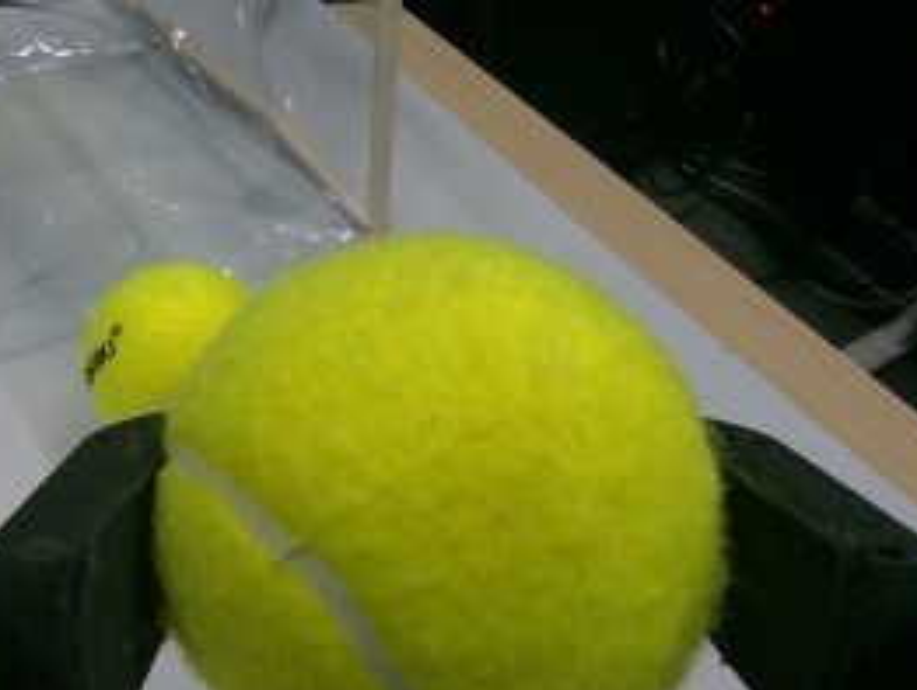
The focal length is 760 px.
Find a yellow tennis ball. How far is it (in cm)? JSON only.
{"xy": [166, 306], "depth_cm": 23.3}
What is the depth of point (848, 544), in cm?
6.8
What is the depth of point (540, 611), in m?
0.068
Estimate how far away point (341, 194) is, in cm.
38.9
